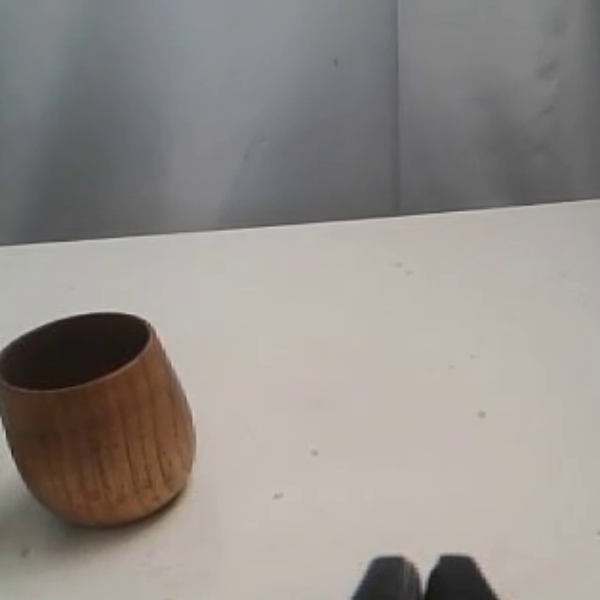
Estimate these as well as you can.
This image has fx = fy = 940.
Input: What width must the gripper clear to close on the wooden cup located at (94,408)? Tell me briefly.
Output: 7.3 cm, roughly.
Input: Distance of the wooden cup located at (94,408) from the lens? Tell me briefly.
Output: Estimated at 37.3 cm.
